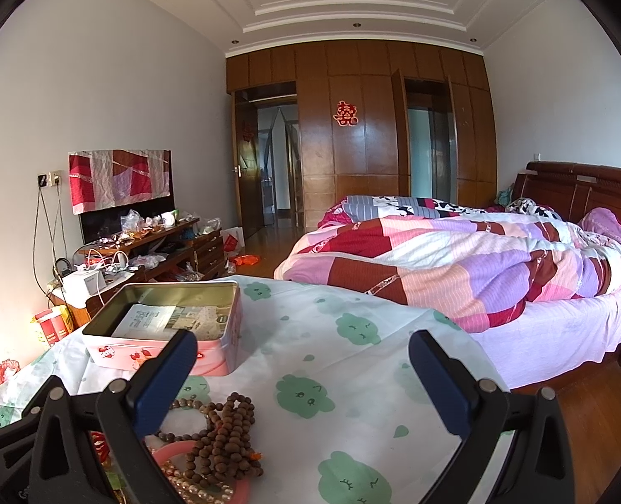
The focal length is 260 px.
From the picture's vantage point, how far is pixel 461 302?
0.49m

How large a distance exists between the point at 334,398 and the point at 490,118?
3.67 metres

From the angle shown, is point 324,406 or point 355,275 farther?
point 355,275

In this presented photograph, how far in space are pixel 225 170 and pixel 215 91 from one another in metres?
1.05

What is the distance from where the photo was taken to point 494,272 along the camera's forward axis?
1.653 ft

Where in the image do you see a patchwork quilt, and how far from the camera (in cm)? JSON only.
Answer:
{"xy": [474, 258], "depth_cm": 53.8}

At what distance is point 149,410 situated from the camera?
56 millimetres

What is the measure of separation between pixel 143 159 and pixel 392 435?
193.3cm

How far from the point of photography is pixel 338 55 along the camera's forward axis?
2470 millimetres

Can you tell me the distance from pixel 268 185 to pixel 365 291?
3889 mm

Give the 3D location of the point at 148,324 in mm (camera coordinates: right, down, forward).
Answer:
(-239, 106, 308)

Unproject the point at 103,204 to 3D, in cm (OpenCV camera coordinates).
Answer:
(-120.7, -29.2, 110.2)

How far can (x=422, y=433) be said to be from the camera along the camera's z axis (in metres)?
0.15

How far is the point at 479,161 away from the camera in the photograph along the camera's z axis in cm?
253.9

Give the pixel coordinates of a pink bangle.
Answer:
(209, 486)

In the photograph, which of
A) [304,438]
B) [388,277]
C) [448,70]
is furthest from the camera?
[448,70]

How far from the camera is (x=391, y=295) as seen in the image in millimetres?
517

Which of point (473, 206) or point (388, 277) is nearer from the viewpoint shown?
point (388, 277)

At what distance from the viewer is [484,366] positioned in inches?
8.06
